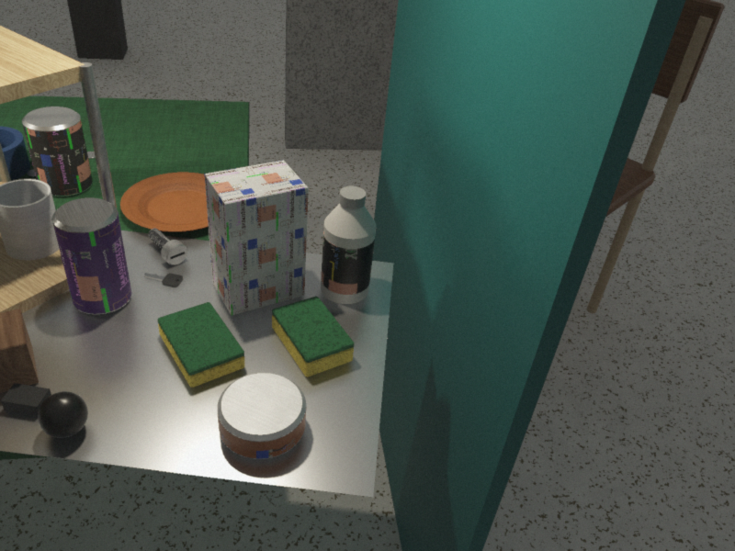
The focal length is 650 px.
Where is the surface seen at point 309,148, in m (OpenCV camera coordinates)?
(-0.226, -0.492, 2.502)

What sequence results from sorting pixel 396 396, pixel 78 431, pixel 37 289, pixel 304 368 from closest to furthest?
pixel 78 431 → pixel 304 368 → pixel 37 289 → pixel 396 396

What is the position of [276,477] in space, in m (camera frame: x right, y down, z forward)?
(-0.085, 0.186, 0.598)

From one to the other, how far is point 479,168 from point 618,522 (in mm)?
925

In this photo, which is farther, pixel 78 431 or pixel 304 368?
pixel 304 368

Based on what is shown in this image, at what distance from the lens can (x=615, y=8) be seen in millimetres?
470

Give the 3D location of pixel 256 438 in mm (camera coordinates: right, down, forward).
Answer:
(-101, 149, 591)

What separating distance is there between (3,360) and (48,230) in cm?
21.3

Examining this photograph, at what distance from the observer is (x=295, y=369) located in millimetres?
707

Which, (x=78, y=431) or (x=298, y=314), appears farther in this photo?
(x=298, y=314)

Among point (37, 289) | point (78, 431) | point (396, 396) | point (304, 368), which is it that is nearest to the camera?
point (78, 431)

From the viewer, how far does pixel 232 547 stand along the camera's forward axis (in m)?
1.208

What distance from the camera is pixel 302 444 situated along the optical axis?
629 mm

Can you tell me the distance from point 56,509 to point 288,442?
867 mm

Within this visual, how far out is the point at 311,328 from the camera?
0.721 meters

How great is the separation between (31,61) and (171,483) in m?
0.905

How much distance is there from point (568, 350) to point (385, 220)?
0.698 metres

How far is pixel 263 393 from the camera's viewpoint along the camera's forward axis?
63.1 centimetres

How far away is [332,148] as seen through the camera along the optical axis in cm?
251.5

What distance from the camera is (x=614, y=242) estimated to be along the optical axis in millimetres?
1716

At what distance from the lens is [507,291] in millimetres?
683

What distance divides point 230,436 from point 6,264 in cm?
39.1

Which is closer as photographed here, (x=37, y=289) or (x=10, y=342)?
(x=10, y=342)
